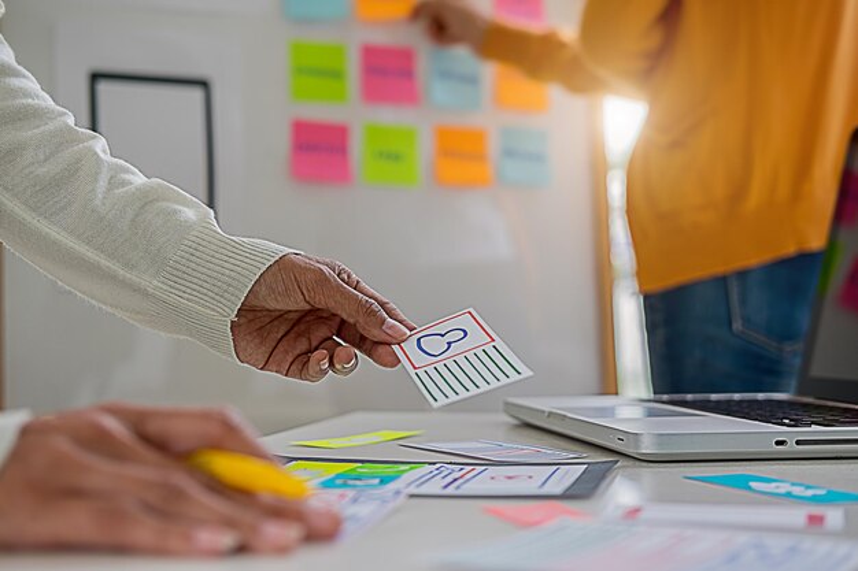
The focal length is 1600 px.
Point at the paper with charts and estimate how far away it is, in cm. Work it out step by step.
Position in the image: (458, 359)
Edges: (396, 353), (532, 373)
Size in the image = √((532 − 396)² + (373 − 353)²) = 137 px
True size ≈ 10.6 cm
Depth = focal length × true size ÷ size in the image = 1600 × 10.6 ÷ 137 = 123.8 cm
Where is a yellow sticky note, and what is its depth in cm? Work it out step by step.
Position in the image: (358, 440)
Edges: (292, 442), (422, 432)
Size in the image = √((422 − 292)² + (442 − 432)²) = 130 px
True size ≈ 11.3 cm
Depth = focal length × true size ÷ size in the image = 1600 × 11.3 ÷ 130 = 139.1 cm
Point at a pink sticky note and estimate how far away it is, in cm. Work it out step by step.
Position in the image: (535, 514)
Edges: (484, 510), (591, 516)
Size in the image = √((591 − 484)² + (516 − 510)²) = 107 px
True size ≈ 6.5 cm
Depth = focal length × true size ÷ size in the image = 1600 × 6.5 ÷ 107 = 97.2 cm
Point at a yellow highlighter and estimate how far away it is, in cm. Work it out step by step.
Position in the image: (248, 474)
Edges: (189, 456), (309, 492)
Size in the image = √((309 − 189)² + (492 − 456)²) = 125 px
True size ≈ 6.9 cm
Depth = focal length × true size ÷ size in the image = 1600 × 6.9 ÷ 125 = 88.3 cm
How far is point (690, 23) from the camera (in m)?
1.860
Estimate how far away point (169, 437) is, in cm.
90.9
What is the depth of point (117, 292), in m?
1.315
